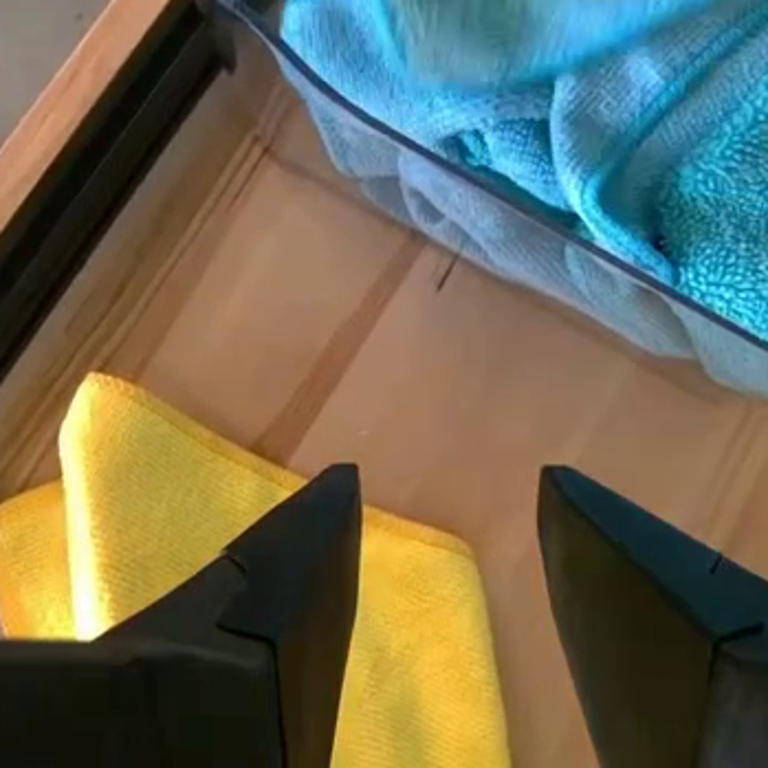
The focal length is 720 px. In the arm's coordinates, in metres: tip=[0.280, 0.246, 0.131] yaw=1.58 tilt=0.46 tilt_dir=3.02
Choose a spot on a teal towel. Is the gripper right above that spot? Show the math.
Teal towel: at (764, 141)
Spot straight below the gripper: (399, 477)
Offset right in the image ≈ 0.082 m
Offset up in the image ≈ 0.082 m
Image right, in the arm's axes = (cos(yaw), sin(yaw)) = (cos(1.58), sin(1.58)) = (-0.009, 1.000)
Image up, in the arm's axes = (-sin(yaw), cos(yaw)) = (-1.000, -0.009)
Move = offset right · image right + offset up · image up = 0.082 · (-0.009, 1.000) + 0.082 · (-1.000, -0.009) = (-0.083, 0.081) m
New position = tip + move = (0.280, 0.246) + (-0.083, 0.081) = (0.197, 0.327) m
Length of the move = √((-0.083)² + 0.081²) = 0.116 m
Lined up (within 0.02 m)? 0.116 ≥ 0.02, so no
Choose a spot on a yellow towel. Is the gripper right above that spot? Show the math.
Yellow towel: at (93, 544)
Spot straight below the gripper: (399, 477)
Offset right in the image ≈ -0.092 m
Offset up in the image ≈ -0.018 m
Image right, in the arm's axes = (cos(yaw), sin(yaw)) = (cos(1.58), sin(1.58)) = (-0.009, 1.000)
Image up, in the arm's axes = (-sin(yaw), cos(yaw)) = (-1.000, -0.009)
Move = offset right · image right + offset up · image up = -0.092 · (-0.009, 1.000) + (-0.018) · (-1.000, -0.009) = (0.019, -0.092) m
New position = tip + move = (0.280, 0.246) + (0.019, -0.092) = (0.299, 0.154) m
Length of the move = √(0.019² + (-0.092)²) = 0.094 m
Lined up (within 0.02 m)? 0.094 ≥ 0.02, so no
